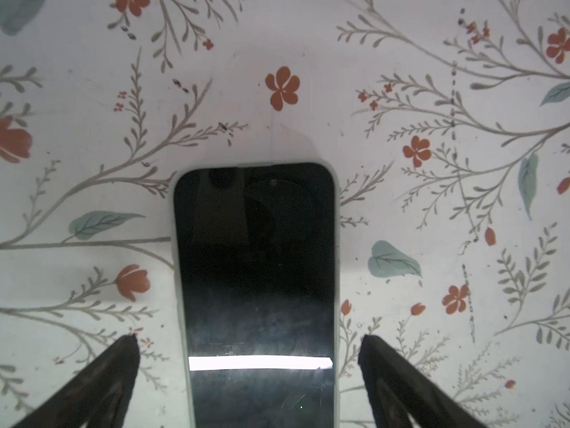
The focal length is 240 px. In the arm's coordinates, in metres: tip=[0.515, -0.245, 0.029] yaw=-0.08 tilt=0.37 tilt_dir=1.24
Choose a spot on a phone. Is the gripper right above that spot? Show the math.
Phone: at (256, 275)
Where the gripper would land: (242, 316)
Offset right in the picture ~ 0.006 m
Offset up in the picture ~ 0.021 m
Picture right, in the arm's axes = (cos(yaw), sin(yaw)) = (cos(-0.08), sin(-0.08)) = (0.997, -0.080)
Picture up, in the arm's axes = (-sin(yaw), cos(yaw)) = (0.080, 0.997)
Move = offset right * picture right + offset up * picture up = 0.006 * (0.997, -0.080) + 0.021 * (0.080, 0.997) = (0.008, 0.020) m
Goal = tip + move = (0.515, -0.245) + (0.008, 0.020) = (0.523, -0.225) m
Length of the move = sqrt(0.008**2 + 0.020**2) = 0.022 m
Lined up (within 0.02 m)? 0.022 >= 0.02, so no
